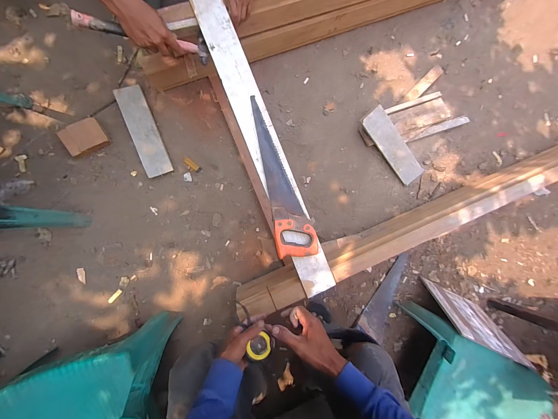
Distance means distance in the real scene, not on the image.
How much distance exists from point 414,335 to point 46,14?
5.892 ft

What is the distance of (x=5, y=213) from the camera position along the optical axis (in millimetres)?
628

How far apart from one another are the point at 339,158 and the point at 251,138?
456 mm

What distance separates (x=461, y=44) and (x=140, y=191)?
56.22 inches

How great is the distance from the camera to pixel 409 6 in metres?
0.971

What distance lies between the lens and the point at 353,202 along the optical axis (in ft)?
3.310

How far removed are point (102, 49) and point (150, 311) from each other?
97.5cm

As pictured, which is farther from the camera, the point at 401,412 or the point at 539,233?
the point at 539,233

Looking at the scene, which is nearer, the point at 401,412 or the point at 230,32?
the point at 401,412

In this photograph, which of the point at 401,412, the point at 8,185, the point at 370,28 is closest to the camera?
the point at 401,412

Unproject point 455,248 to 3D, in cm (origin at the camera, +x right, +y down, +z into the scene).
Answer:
(73.4, 16.2, 102.0)

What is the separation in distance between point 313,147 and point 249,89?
393mm

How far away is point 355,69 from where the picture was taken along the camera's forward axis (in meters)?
1.013

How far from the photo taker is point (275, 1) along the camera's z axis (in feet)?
2.393

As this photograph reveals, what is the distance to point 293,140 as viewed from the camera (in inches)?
39.08

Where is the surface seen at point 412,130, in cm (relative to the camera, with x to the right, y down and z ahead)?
(53.5, -31.8, 98.4)

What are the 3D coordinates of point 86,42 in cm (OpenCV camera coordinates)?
(-69.7, -60.3, 88.9)

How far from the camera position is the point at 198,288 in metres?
0.928

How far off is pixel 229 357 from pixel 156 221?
609mm

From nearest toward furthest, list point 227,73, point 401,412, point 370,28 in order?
point 401,412
point 227,73
point 370,28

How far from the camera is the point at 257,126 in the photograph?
2.214ft

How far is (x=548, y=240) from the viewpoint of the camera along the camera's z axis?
1.038 metres
